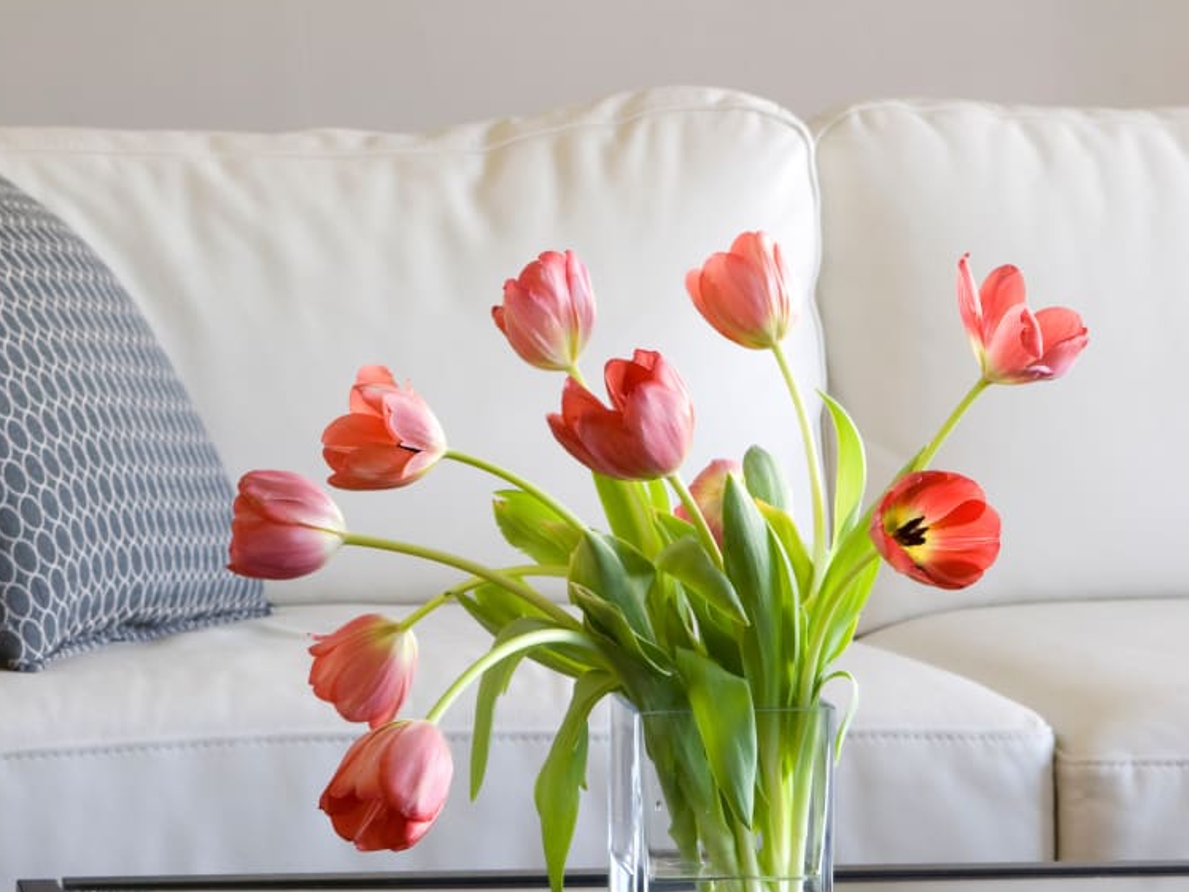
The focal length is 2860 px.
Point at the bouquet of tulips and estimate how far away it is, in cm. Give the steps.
Location: (642, 570)
Endpoints: (318, 690), (1081, 347)
Size in pixels = √((1081 - 318)² + (690 - 347)²) = 837 px
Real size ≈ 33.5 cm
Depth = focal length · real size / size in pixels = 2860 · 33.5 / 837 = 114.5 cm
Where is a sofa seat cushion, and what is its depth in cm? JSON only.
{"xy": [204, 787], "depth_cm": 160.0}
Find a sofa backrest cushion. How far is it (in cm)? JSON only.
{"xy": [433, 280], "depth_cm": 205.8}
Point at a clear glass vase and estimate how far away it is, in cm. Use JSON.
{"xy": [720, 853], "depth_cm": 115.0}
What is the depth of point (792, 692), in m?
1.158
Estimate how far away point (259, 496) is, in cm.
109.6
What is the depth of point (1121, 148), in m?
2.213
